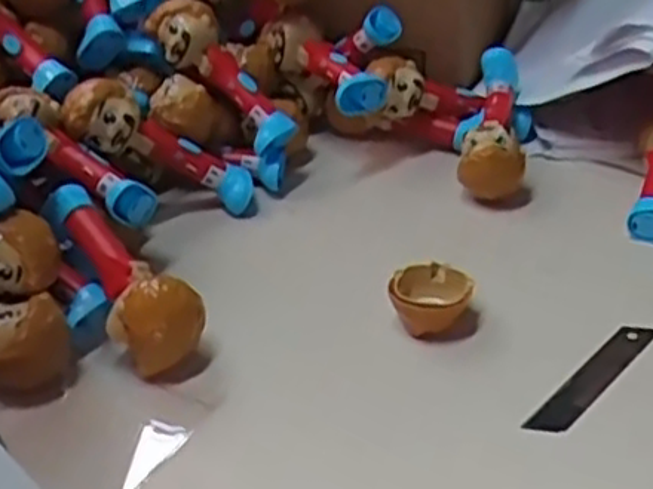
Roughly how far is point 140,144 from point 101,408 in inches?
7.24

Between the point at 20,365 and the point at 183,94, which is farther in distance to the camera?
the point at 183,94

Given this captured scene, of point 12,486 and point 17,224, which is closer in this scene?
point 12,486

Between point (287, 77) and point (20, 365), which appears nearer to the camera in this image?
point (20, 365)

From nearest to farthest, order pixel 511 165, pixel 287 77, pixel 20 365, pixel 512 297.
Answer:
1. pixel 20 365
2. pixel 512 297
3. pixel 511 165
4. pixel 287 77

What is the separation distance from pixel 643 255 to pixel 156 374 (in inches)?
11.44

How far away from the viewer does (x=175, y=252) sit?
0.554 meters

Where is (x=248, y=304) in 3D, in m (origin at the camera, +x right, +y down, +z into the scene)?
(-0.043, 0.034, 0.504)

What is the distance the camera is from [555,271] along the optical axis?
52.4 cm

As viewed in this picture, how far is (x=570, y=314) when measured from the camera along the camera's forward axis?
19.61 inches

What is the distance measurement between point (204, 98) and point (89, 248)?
0.500ft

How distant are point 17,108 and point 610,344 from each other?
36.6cm

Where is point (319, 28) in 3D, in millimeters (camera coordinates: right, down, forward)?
(-5, -155, 646)

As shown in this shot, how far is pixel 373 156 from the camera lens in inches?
25.66

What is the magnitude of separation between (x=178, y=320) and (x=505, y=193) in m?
0.240

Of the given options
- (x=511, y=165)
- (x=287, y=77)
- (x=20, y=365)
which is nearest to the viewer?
(x=20, y=365)

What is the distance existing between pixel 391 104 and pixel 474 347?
0.676 ft

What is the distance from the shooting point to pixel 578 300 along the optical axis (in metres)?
0.507

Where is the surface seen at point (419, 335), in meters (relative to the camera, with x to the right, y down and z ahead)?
(0.049, 0.048, 0.473)

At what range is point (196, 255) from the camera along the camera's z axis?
55.1 centimetres

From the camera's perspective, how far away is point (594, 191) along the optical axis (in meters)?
0.595

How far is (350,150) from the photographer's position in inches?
26.07

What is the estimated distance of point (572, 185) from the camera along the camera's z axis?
23.71 inches
